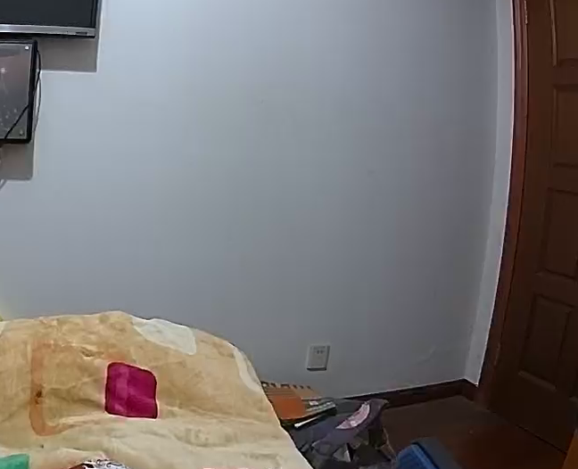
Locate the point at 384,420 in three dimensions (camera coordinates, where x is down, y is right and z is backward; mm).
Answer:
(740, 414, -2134)

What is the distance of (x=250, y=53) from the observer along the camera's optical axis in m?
1.727

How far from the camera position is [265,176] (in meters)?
1.811

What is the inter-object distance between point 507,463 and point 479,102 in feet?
4.829

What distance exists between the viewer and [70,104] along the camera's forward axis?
147.3cm

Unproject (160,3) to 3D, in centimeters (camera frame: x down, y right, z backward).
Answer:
(-72.4, -36.5, -156.1)

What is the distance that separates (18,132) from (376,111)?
1.253 meters

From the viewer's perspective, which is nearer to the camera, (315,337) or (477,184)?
(315,337)

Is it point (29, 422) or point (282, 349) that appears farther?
point (282, 349)

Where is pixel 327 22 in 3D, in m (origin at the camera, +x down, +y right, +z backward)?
(-0.748, 0.163, -1.853)

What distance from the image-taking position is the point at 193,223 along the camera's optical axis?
1.711 m

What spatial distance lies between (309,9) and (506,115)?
1.058 m

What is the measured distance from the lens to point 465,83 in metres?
2.216

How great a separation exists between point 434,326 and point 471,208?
1.749ft

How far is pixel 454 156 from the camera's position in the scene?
2226 mm

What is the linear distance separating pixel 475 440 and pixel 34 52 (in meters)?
2.086

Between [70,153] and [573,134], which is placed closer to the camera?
[70,153]

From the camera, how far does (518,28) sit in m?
2.201

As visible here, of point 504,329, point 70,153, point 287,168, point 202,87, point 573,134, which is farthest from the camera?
point 504,329

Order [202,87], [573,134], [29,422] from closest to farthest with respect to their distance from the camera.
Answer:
[29,422] → [202,87] → [573,134]

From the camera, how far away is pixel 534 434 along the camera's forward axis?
2.070 meters

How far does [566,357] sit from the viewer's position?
198.7 cm

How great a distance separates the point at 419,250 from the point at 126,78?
1.312m
